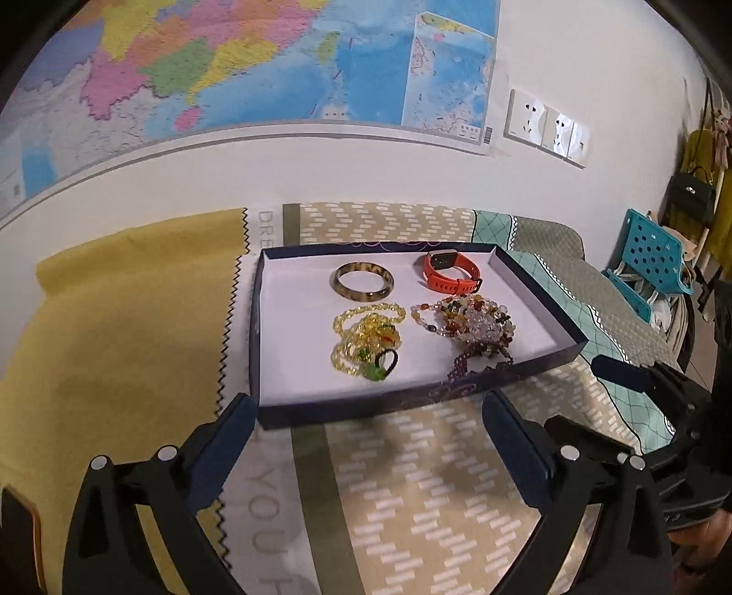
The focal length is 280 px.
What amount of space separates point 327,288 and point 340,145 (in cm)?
19.7

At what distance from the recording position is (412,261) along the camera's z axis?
328 mm

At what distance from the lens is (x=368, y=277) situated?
301 mm

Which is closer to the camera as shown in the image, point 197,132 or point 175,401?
point 175,401

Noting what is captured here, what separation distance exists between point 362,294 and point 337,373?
8.9 centimetres

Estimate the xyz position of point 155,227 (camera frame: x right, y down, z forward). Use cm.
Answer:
(-28.8, -12.2, 28.9)

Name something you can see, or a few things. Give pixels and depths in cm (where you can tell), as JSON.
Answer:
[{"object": "blue crate", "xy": [650, 261]}, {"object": "green ring", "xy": [374, 372]}, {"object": "dark blue tray", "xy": [540, 293], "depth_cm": 28.0}, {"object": "orange watch", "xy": [451, 271]}, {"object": "map", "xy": [275, 60]}, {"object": "brown bangle", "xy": [364, 283]}]

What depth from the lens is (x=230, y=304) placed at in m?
0.25

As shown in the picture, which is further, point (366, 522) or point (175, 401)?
point (175, 401)

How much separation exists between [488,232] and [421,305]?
0.26m

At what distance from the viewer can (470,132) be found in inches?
13.18

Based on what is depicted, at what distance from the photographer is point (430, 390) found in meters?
0.17

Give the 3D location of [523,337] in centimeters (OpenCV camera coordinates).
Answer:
(16.1, 2.1, 25.6)

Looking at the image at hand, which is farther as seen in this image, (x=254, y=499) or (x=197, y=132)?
(x=197, y=132)

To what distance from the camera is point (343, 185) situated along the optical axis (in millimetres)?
351

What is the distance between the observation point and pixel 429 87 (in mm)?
279

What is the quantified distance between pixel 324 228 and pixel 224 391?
9.95 inches

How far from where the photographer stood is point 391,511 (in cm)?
13.4
